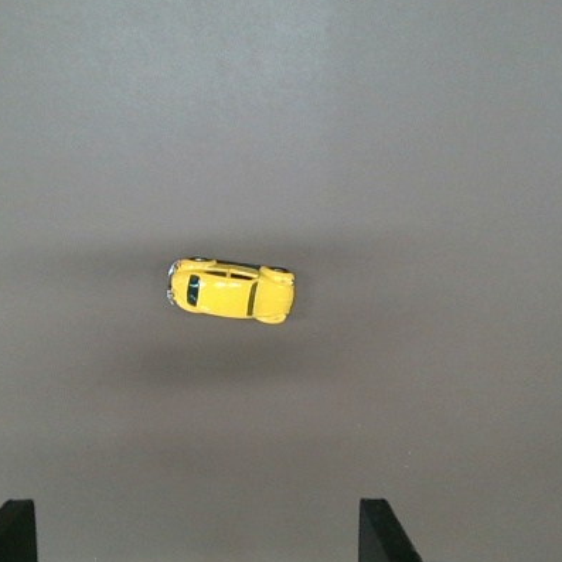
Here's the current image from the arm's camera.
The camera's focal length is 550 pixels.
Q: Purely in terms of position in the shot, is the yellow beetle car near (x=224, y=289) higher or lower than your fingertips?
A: higher
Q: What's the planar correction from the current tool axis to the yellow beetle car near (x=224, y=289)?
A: 0.2 centimetres right and 4.8 centimetres up
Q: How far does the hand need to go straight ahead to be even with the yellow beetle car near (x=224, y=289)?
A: 29.4 centimetres
